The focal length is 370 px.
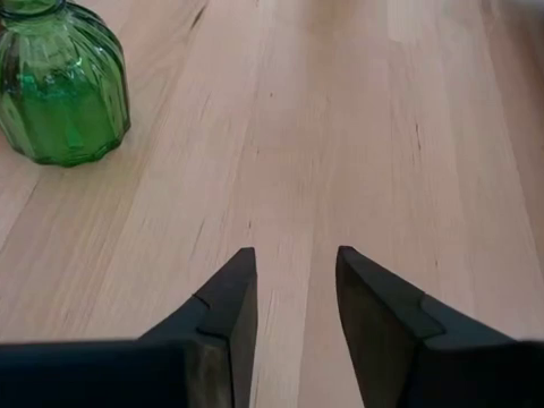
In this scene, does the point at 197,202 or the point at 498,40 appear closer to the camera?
the point at 197,202

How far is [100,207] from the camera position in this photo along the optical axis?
17.6 centimetres

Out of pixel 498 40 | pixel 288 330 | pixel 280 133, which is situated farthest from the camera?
pixel 498 40

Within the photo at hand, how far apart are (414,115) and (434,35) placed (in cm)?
10.2

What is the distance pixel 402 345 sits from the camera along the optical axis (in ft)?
0.22

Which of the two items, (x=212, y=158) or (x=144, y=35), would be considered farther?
(x=144, y=35)

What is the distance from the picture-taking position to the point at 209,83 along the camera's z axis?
0.753 feet

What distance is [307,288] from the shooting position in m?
0.18

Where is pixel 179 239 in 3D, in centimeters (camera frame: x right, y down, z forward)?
(-4.5, 1.7, 17.8)

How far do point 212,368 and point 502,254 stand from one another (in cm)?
22.4

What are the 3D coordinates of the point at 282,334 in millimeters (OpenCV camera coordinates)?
(5, 59, 168)

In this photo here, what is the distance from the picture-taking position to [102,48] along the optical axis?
161mm

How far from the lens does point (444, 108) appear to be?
0.887 feet

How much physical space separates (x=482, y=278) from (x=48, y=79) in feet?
0.77

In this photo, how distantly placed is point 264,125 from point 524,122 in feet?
0.67

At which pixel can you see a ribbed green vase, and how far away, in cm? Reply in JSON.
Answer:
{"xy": [50, 84], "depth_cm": 14.9}

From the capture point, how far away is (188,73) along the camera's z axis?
0.23m

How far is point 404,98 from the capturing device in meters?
0.27
